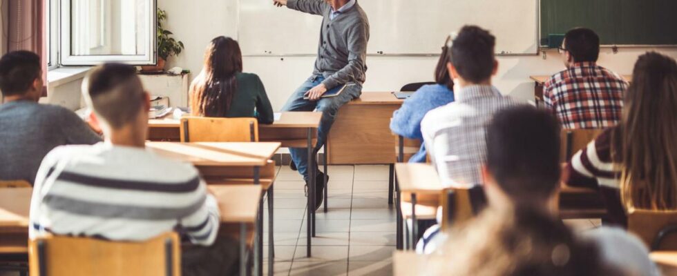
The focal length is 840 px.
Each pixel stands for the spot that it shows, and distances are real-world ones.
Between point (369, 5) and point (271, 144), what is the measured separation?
368 centimetres

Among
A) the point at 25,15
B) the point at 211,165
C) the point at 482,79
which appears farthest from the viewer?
the point at 25,15

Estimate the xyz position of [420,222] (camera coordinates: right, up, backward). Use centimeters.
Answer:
(36, -37, -370)

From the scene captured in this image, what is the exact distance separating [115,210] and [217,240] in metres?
0.49

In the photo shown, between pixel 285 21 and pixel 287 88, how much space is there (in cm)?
59

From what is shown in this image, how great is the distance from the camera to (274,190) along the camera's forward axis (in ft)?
20.4

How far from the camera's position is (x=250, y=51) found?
7340 millimetres

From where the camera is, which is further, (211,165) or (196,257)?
(211,165)

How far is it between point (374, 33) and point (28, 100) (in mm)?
4296

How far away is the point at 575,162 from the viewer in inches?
122

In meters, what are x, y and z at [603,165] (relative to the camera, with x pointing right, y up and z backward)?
(0.95, -0.10, -3.00)

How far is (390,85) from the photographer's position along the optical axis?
7.38 meters

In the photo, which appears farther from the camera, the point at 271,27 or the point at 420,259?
the point at 271,27

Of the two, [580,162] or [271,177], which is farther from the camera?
[271,177]

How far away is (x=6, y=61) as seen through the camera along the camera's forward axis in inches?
133

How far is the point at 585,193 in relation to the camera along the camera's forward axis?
371 cm

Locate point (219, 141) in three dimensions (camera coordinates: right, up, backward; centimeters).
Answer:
(-58, -2, -411)

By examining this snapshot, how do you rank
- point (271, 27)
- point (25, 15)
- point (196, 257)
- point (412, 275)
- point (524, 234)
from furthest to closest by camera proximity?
1. point (271, 27)
2. point (25, 15)
3. point (196, 257)
4. point (412, 275)
5. point (524, 234)

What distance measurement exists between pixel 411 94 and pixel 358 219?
1023 mm

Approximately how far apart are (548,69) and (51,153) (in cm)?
562

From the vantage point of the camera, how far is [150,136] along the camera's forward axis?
4820mm

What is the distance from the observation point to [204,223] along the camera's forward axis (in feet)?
7.91

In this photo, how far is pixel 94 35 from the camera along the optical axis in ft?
22.7
